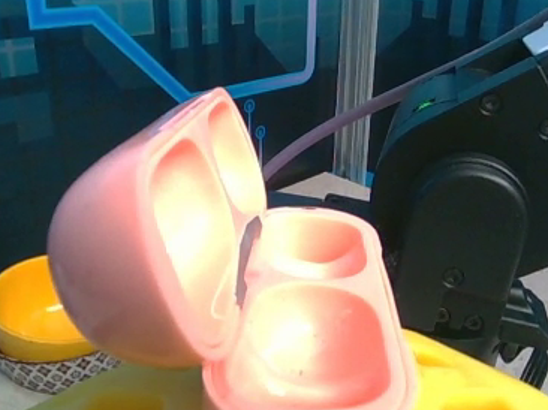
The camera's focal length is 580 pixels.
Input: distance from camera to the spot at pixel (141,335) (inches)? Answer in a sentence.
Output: From the lens, the spot at pixel (141,335) is about 2.3 inches away.
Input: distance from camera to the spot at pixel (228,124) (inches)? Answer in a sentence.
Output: From the lens, the spot at pixel (228,124) is about 3.4 inches away.
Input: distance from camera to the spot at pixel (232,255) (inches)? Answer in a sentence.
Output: From the lens, the spot at pixel (232,255) is about 2.9 inches away.
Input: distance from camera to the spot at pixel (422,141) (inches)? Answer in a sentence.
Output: From the lens, the spot at pixel (422,141) is about 6.6 inches away.
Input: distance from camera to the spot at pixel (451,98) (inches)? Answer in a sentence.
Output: From the lens, the spot at pixel (451,98) is about 6.8 inches away.
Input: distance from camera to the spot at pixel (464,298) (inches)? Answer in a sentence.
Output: From the lens, the spot at pixel (464,298) is about 6.8 inches away.
